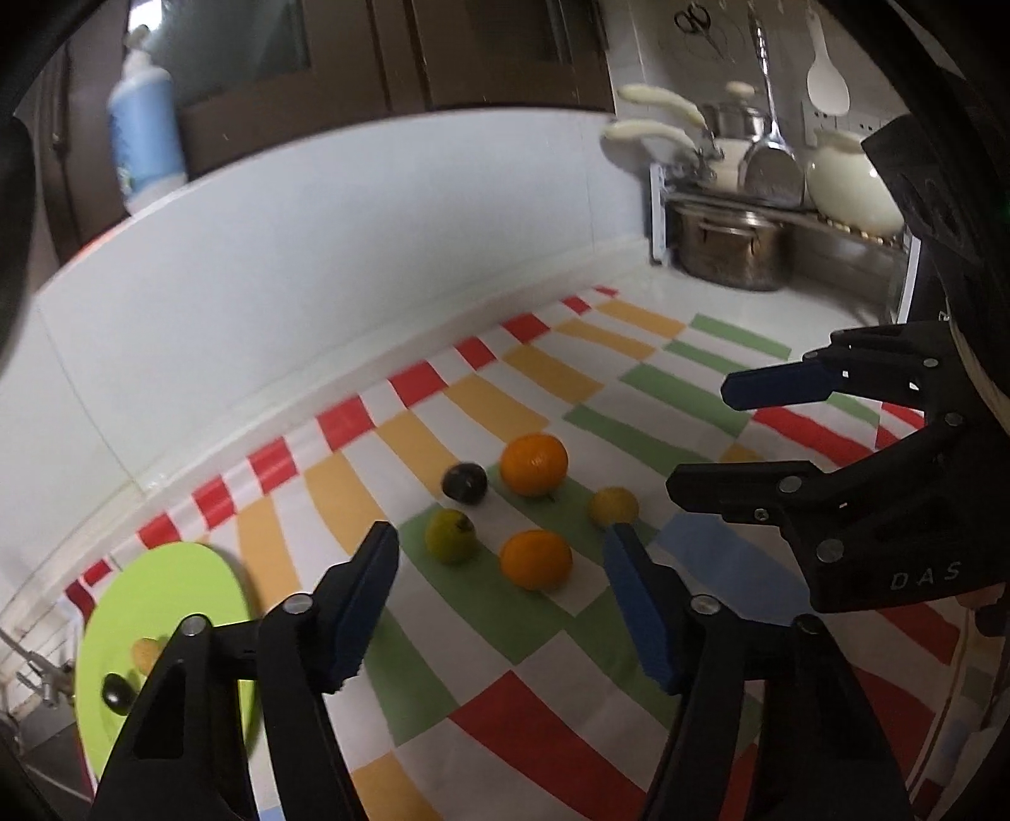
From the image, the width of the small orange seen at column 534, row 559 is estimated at 3 centimetres.
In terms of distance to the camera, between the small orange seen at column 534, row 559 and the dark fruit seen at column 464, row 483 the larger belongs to the dark fruit.
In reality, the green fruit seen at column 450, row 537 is 3 centimetres wide.
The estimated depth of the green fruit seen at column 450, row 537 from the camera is 19 centimetres.
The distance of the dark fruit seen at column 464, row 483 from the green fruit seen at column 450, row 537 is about 4 centimetres.
